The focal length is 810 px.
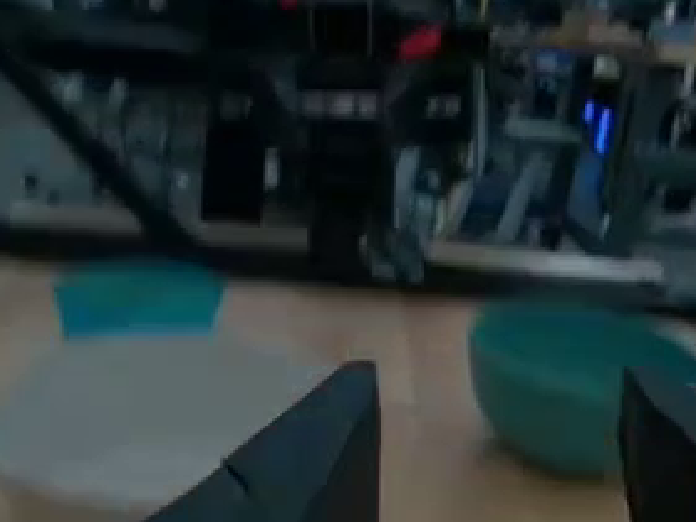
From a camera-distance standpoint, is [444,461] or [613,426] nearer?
[613,426]

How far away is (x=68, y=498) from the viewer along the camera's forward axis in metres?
0.309

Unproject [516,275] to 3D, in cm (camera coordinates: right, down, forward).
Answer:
(17.7, 1.6, 82.9)

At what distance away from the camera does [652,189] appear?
8.023 feet

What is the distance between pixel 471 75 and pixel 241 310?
0.274 meters

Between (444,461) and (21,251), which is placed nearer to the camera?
(444,461)

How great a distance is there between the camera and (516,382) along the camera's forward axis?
45.2 centimetres

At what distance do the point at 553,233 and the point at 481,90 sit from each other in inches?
88.69

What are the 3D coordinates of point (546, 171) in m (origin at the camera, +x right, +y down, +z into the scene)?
(0.656, -0.293, 2.600)

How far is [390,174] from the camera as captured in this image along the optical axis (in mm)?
737

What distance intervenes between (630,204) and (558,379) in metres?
2.094

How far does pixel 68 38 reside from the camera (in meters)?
1.067

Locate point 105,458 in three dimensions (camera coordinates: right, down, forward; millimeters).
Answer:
(-129, 107, 443)

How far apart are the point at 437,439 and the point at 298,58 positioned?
0.944 ft

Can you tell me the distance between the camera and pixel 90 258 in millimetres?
778

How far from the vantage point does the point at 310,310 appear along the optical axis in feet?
2.320

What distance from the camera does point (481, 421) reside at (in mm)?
539

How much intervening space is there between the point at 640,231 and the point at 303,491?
268.8 centimetres

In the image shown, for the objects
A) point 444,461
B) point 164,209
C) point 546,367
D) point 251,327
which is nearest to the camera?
point 444,461

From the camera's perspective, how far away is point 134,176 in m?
0.751

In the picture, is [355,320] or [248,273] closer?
[355,320]

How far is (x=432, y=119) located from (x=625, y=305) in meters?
0.325

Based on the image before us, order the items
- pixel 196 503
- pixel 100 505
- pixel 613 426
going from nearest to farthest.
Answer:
pixel 196 503 → pixel 100 505 → pixel 613 426
